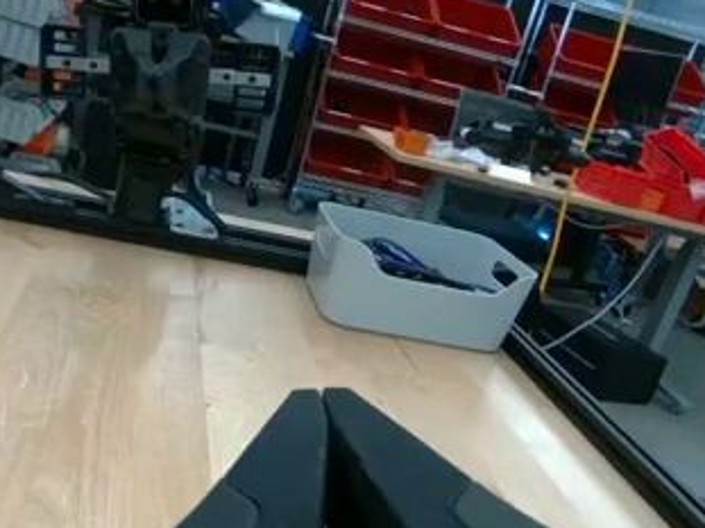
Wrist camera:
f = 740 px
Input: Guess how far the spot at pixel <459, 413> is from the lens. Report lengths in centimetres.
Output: Depth: 55.4 centimetres.
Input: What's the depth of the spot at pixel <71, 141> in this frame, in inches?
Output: It's about 132.8 inches away.
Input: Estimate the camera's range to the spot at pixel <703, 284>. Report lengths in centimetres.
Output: About 410.0 centimetres from the camera.
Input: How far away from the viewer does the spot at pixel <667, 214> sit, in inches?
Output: Its depth is about 107.7 inches.
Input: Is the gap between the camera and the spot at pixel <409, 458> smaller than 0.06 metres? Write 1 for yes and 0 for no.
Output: 0
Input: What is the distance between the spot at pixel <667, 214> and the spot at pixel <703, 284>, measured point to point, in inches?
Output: roughly 61.8 inches
